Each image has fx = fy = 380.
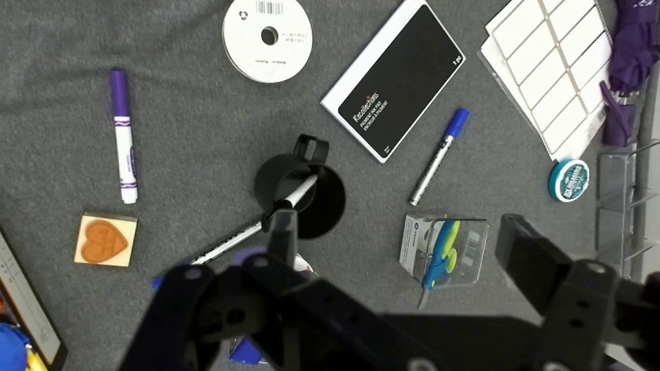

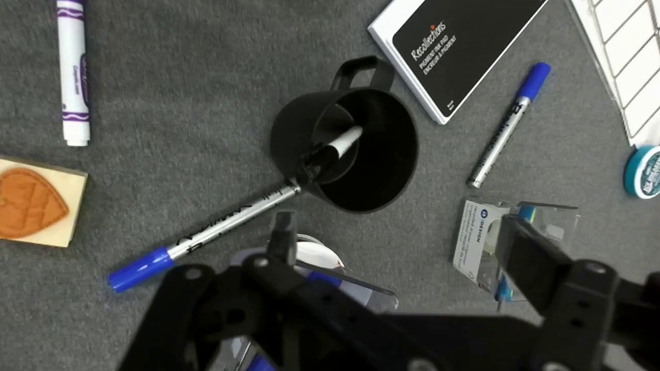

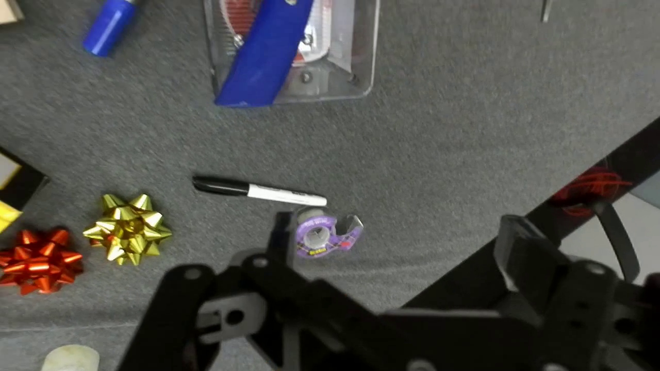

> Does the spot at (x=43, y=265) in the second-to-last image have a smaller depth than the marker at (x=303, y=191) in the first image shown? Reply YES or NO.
YES.
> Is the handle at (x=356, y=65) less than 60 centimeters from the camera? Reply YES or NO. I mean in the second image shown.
YES.
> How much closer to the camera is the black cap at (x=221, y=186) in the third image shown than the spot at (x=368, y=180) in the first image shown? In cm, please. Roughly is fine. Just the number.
16
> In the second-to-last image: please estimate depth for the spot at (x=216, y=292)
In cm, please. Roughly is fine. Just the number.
11
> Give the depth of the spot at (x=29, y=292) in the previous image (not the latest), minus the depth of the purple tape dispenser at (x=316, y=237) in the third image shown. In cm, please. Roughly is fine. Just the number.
-16
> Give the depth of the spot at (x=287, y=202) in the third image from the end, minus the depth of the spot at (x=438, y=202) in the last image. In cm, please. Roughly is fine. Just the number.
-10
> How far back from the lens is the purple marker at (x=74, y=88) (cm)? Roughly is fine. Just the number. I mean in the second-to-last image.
25
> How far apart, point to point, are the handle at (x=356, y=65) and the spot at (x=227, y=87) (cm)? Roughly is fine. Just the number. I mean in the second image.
10
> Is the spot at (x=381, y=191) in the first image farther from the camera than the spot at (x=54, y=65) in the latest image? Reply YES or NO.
YES.
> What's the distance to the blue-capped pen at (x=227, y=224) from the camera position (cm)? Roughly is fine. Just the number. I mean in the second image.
31
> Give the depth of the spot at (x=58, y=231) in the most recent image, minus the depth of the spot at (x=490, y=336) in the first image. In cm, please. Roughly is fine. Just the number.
25
